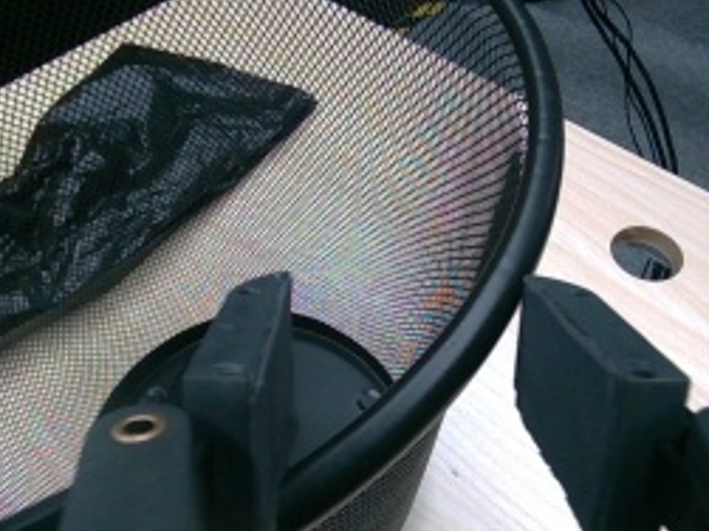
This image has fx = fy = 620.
[request] How far apart are the spot at pixel (569,24) and the spot at pixel (498,430) in real space, point to point?
A) 161.2 centimetres B) 96.3 centimetres
[reply] A
[request] is the spot at pixel (569,24) behind the spot at pixel (430,512) depth-wise
A) Yes B) No
[reply] A
[request] What is the depth value of the spot at pixel (526,509)?
A) 33.9 centimetres B) 15.7 centimetres
[reply] A
[request] For the log: distance between the spot at pixel (526,509) and the spot at pixel (357,458)?
A) 12.0 centimetres B) 44.6 centimetres C) 18.6 centimetres D) 28.8 centimetres
[reply] D
[request] Which of the spot at pixel (588,185) and the spot at pixel (498,430) is at the front, depth-wise?
A) the spot at pixel (588,185) B) the spot at pixel (498,430)
[reply] B
[request] From the camera, how far is the spot at pixel (656,481)?
A) 10.8 centimetres B) 15.9 centimetres C) 23.3 centimetres D) 7.3 centimetres
[reply] D
[request] How far does the spot at pixel (357,458) lie from the point of view of this shot?
A) 23.2 centimetres B) 37.3 centimetres C) 9.0 centimetres D) 14.4 centimetres
[reply] C
